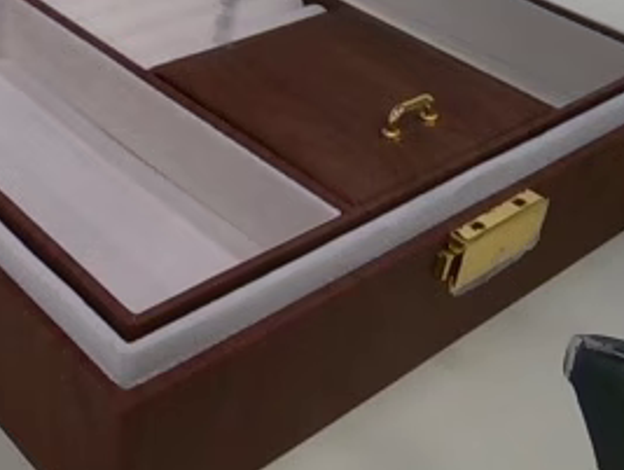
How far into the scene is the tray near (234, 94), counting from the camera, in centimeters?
Around 25.4 centimeters.

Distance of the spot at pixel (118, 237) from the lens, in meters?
It's 0.243 meters away.

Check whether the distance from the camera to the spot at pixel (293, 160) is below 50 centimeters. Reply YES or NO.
YES

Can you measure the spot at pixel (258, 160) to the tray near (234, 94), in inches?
About 1.3 inches apart.

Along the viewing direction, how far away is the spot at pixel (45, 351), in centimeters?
I'd estimate 18.3 centimeters.

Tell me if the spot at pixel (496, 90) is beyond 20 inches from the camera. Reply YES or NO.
NO

